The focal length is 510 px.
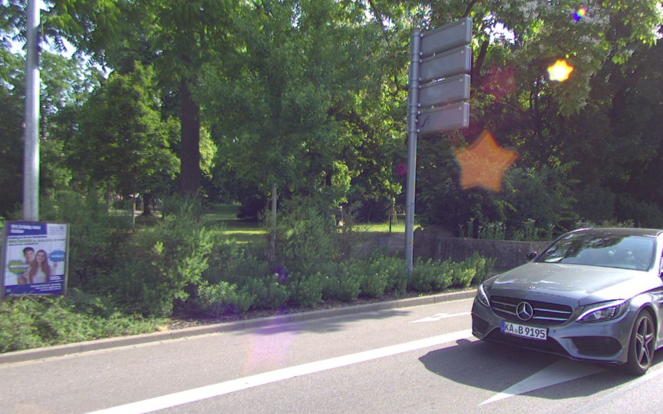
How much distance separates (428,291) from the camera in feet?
32.2

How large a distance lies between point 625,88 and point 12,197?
3622 cm

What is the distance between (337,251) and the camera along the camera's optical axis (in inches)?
385

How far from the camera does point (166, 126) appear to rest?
2779 cm

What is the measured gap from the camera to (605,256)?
705 centimetres

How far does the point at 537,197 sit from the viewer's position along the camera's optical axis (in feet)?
50.8

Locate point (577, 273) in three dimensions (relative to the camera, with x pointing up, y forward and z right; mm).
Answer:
(-694, 5502, 2677)

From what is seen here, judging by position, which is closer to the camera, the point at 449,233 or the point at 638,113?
the point at 449,233

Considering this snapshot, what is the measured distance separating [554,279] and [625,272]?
0.72 m

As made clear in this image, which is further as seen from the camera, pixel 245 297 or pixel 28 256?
pixel 245 297

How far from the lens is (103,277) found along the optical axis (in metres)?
7.33

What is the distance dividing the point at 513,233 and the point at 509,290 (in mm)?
10138

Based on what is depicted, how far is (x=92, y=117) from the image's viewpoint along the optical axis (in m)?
27.5

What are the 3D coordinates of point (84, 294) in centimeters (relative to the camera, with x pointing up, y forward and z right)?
(-107, 651, -313)

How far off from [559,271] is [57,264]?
235 inches

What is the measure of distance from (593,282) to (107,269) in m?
7.30

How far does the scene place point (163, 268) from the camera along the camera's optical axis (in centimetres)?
673

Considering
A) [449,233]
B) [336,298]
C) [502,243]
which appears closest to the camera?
[336,298]

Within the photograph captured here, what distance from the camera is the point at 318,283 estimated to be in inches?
340

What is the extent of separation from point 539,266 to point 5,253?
20.9 feet

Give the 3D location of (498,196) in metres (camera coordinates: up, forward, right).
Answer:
(0.29, 14.86, 4.88)

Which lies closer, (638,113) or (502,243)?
(502,243)

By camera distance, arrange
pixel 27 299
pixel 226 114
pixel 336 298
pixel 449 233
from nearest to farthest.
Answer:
pixel 27 299, pixel 336 298, pixel 226 114, pixel 449 233
